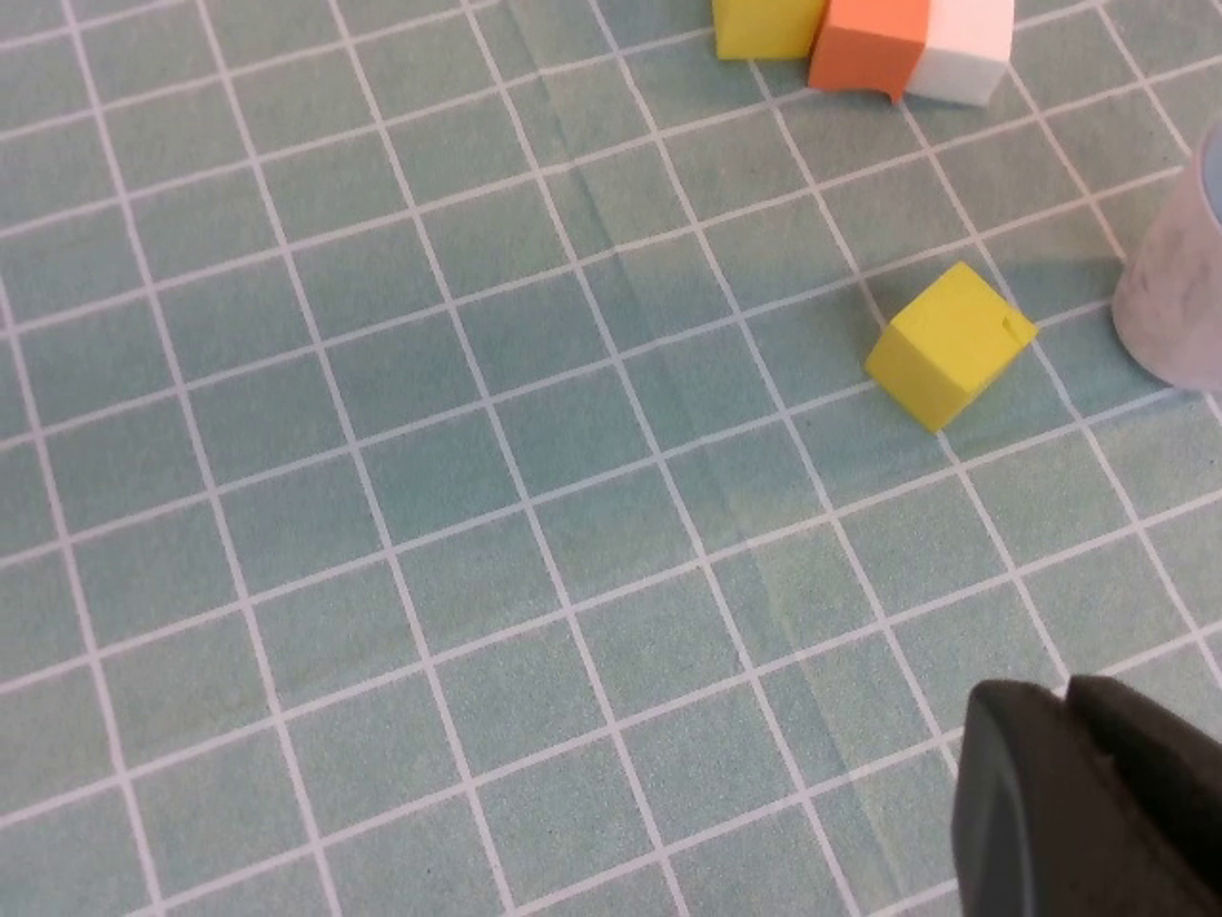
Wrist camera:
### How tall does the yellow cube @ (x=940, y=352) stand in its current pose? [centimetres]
3.7 cm.

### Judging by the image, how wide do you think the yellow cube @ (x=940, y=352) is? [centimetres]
4.6 cm.

